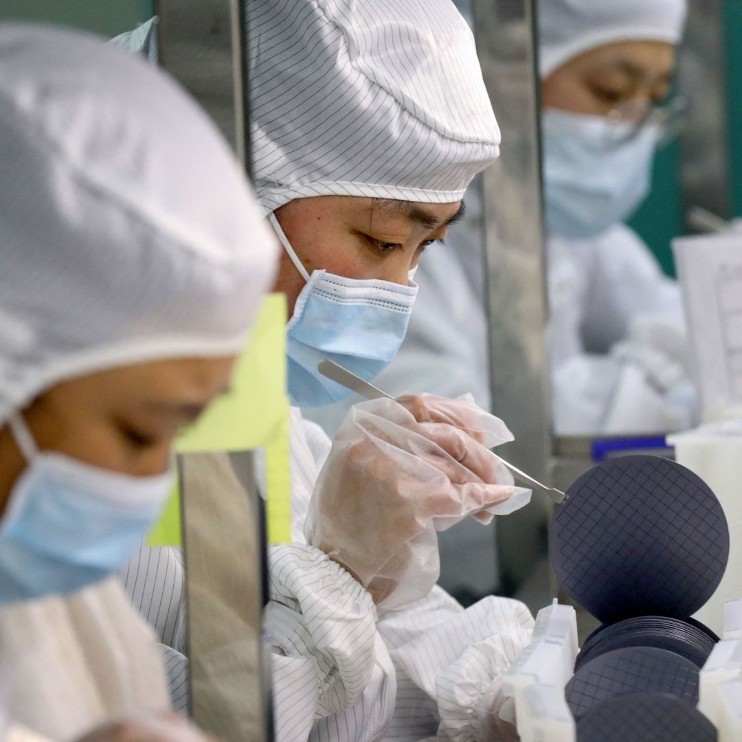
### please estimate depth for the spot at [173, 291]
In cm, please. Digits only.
64.3

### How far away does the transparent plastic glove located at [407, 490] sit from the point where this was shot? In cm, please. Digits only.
87.9

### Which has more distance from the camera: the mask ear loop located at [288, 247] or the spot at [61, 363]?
mask ear loop located at [288, 247]

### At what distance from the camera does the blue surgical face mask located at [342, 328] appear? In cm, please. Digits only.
97.7

